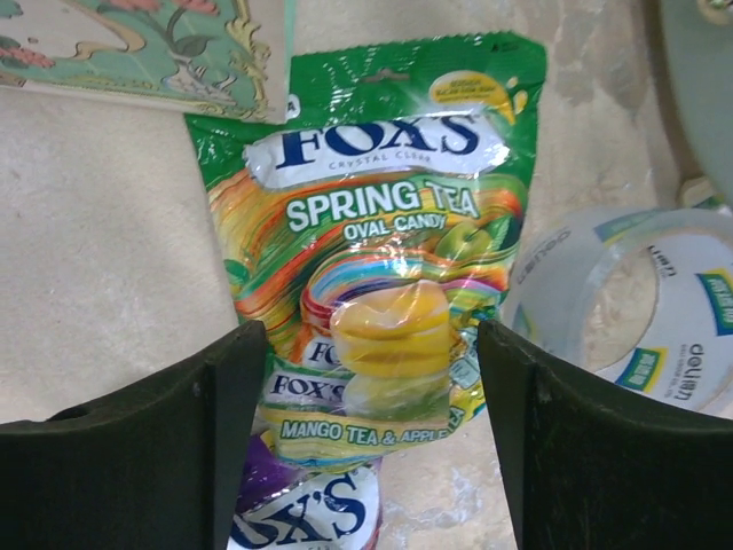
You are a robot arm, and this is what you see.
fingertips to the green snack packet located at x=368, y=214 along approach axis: 3cm
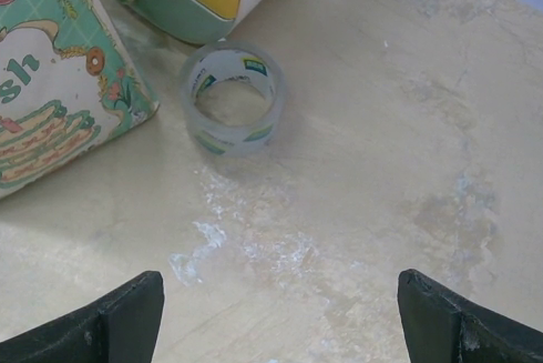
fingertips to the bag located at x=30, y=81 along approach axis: 16cm
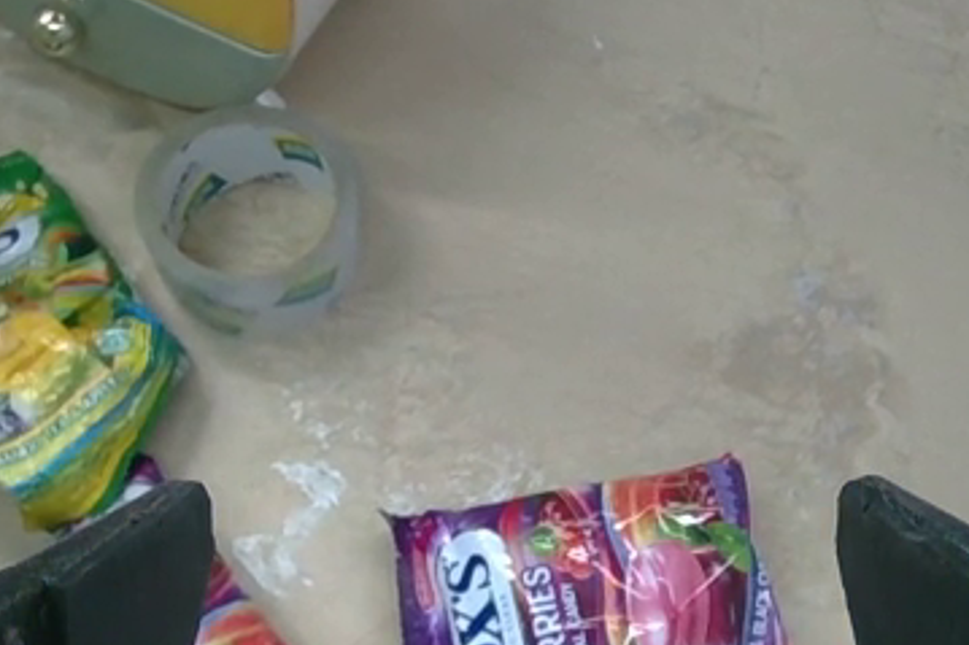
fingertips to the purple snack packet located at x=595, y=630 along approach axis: 10cm
